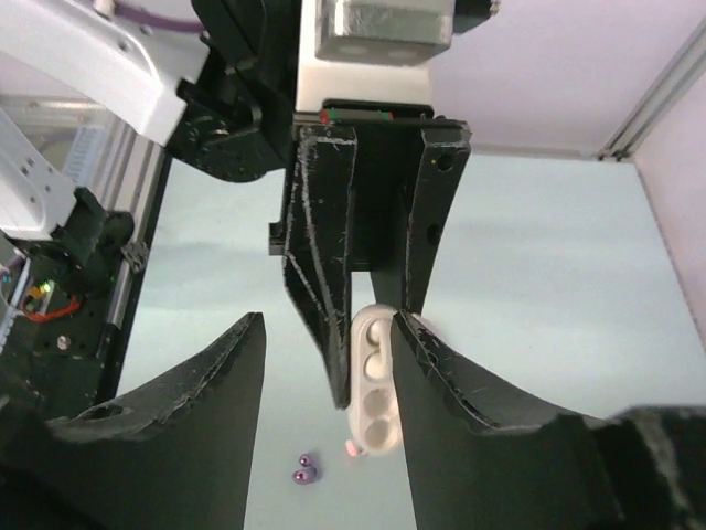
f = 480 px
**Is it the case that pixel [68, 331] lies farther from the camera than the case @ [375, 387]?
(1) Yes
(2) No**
1

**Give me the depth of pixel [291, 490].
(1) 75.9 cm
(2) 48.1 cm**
2

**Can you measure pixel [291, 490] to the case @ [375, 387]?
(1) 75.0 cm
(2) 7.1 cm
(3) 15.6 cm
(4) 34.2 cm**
4

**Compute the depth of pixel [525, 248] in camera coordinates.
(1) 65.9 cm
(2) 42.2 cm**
1

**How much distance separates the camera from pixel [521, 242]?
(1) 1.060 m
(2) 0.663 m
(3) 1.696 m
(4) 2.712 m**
2

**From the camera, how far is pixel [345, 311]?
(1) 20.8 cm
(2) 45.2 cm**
1

